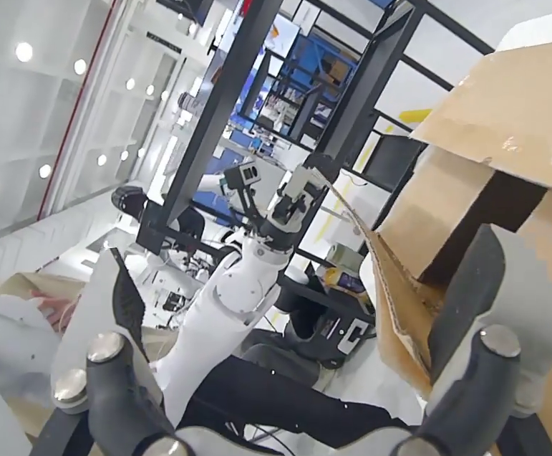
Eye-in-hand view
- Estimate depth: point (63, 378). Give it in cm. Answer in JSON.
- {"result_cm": 9}
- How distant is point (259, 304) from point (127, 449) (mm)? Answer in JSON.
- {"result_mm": 537}
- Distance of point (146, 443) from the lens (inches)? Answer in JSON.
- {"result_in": 3}
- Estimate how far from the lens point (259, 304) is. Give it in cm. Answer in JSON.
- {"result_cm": 60}
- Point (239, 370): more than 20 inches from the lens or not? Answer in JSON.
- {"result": true}
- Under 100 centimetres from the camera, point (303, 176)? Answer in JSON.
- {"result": true}
